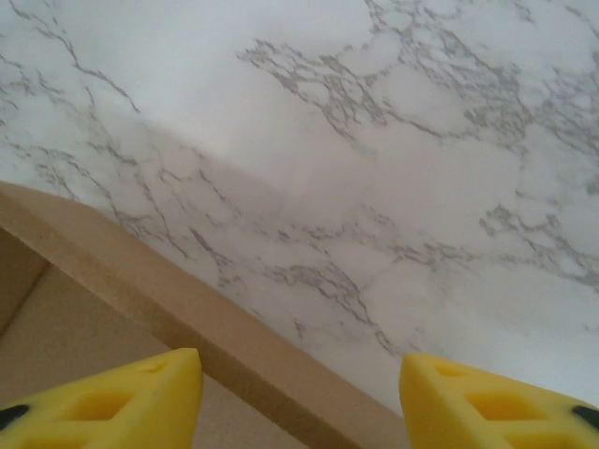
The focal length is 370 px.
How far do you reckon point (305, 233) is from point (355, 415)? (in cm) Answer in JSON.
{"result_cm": 6.7}
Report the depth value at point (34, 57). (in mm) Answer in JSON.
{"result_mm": 160}
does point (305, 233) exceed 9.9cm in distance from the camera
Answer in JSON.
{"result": true}
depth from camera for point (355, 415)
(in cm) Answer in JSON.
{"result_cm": 10.4}
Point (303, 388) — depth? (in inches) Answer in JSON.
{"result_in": 3.9}
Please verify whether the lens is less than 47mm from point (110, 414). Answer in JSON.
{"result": false}
